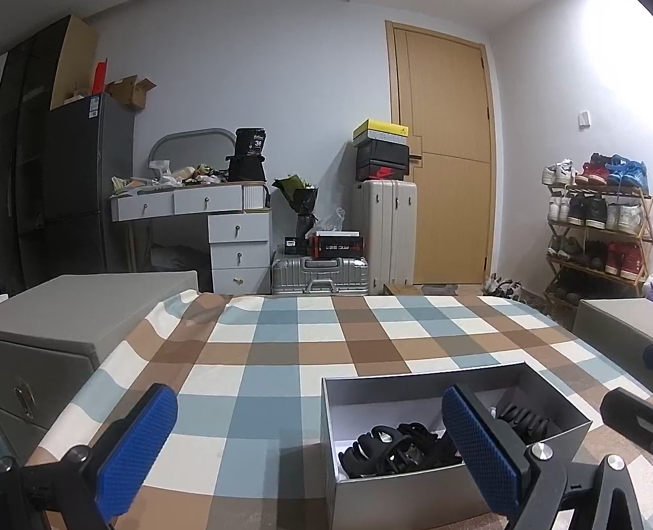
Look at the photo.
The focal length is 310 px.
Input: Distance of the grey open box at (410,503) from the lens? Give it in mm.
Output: 123 millimetres
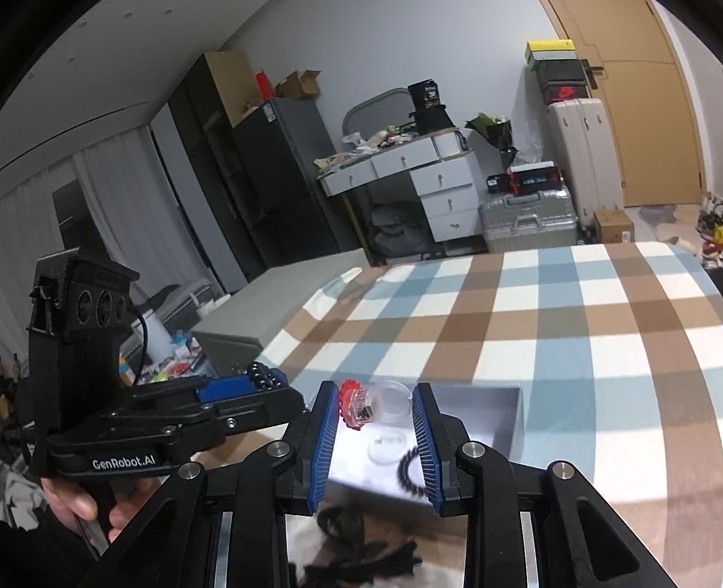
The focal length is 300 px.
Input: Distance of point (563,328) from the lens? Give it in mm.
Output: 288 millimetres
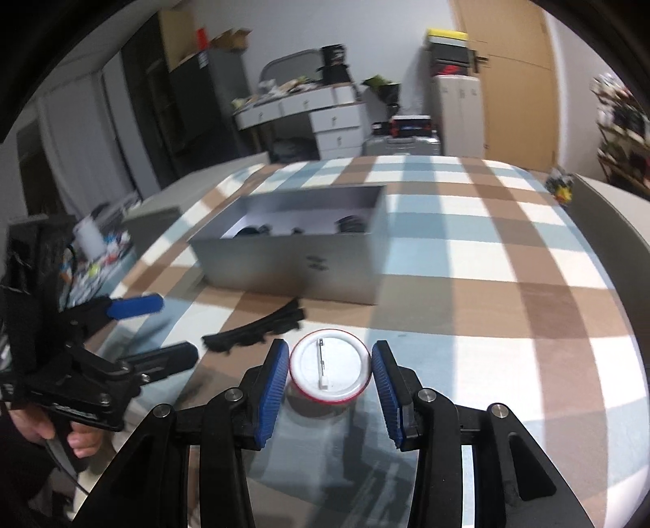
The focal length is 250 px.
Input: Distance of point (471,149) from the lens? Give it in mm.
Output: 1274 millimetres
